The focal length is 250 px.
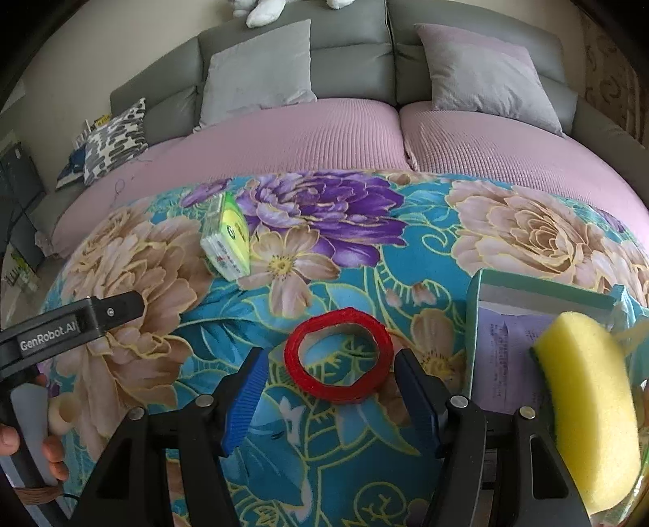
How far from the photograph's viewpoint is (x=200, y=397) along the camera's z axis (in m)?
0.076

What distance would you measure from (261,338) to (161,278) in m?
0.135

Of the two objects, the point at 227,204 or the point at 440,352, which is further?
the point at 227,204

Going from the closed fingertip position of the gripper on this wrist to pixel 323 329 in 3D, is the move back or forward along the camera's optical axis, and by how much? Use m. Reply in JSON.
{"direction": "forward", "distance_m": 0.022}

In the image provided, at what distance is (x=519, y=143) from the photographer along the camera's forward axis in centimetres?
30.8

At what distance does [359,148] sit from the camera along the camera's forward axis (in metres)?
0.336

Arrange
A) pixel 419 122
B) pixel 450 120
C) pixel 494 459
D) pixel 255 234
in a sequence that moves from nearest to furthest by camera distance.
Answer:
pixel 494 459 < pixel 255 234 < pixel 450 120 < pixel 419 122

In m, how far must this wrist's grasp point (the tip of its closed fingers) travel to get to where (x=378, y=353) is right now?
0.029

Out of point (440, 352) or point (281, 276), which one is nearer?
point (440, 352)

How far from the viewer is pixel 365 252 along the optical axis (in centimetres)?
18.4

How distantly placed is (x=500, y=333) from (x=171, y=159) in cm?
69.2

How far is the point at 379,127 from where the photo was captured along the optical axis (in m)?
0.403

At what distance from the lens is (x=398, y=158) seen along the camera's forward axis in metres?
0.338

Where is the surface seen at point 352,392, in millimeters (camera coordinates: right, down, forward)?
(12, 53, 117)

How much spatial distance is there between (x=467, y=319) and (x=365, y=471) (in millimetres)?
101

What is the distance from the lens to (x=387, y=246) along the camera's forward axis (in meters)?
0.185

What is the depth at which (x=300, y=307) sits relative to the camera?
163 millimetres

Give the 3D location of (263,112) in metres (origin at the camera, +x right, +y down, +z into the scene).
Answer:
(-0.173, -0.464, 0.530)

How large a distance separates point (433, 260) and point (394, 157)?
24.3 centimetres

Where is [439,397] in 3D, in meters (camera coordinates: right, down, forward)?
(0.039, 0.039, 0.076)

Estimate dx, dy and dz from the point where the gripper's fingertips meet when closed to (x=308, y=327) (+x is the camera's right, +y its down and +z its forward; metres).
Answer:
(-0.013, -0.014, 0.007)

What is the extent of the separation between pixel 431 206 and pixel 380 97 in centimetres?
68.1

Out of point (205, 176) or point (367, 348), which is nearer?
point (367, 348)

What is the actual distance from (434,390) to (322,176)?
10.07 inches

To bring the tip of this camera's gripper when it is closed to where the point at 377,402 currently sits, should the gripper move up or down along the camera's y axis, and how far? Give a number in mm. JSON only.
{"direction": "down", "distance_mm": 25}

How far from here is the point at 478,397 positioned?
96 mm

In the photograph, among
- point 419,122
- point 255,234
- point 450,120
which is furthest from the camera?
point 419,122
